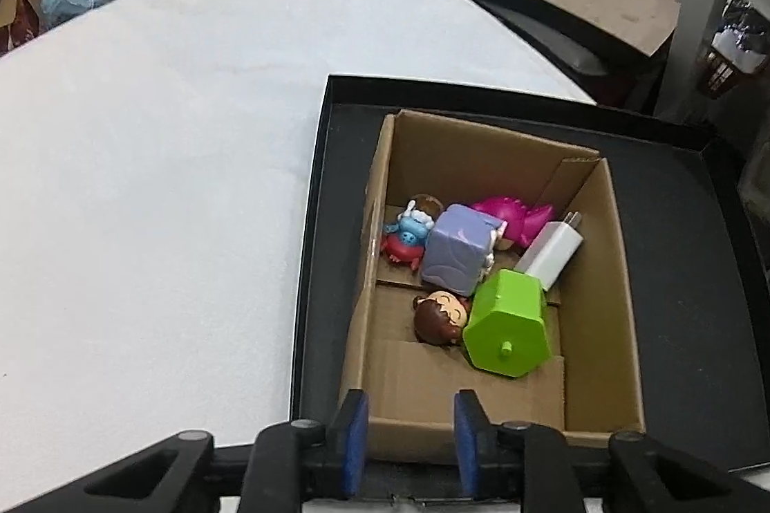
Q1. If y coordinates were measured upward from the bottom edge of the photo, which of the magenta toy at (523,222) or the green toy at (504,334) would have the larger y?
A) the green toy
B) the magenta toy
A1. B

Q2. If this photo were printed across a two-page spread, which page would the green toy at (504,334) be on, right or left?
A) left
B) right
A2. B

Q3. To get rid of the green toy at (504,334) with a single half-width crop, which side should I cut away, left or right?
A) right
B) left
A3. A

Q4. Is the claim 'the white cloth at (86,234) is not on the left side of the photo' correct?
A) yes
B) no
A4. B

